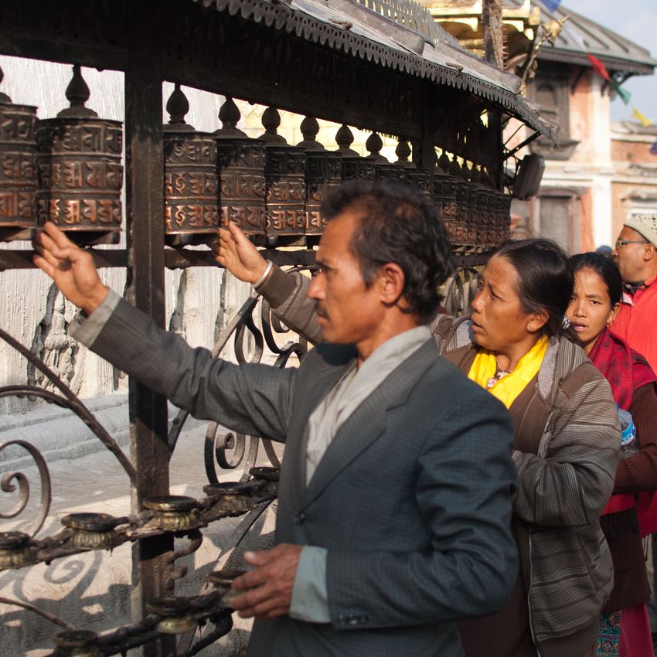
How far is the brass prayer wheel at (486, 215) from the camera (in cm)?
595.7
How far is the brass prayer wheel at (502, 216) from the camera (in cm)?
643.8
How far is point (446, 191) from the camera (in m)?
5.066
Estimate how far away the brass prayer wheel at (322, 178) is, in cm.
386.9
